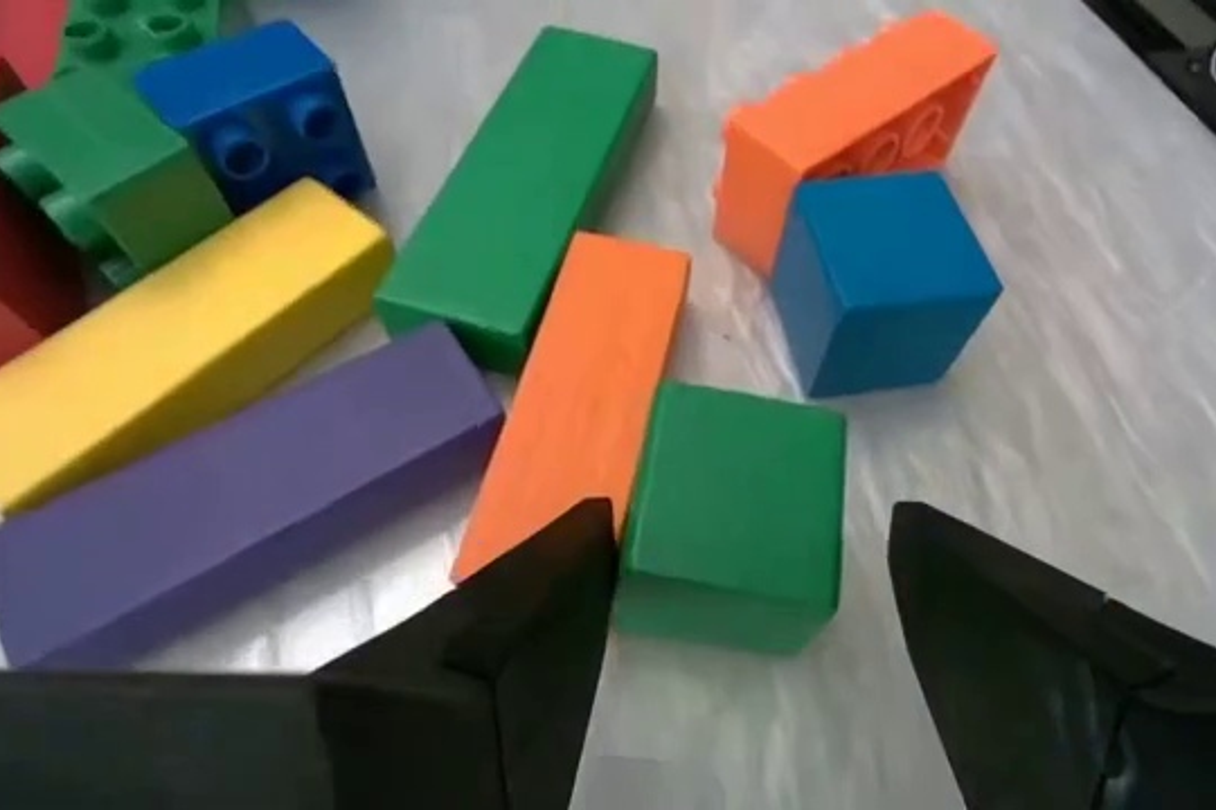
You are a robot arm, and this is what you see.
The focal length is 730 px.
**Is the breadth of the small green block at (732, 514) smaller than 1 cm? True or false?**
false

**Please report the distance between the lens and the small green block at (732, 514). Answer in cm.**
about 10.1 cm

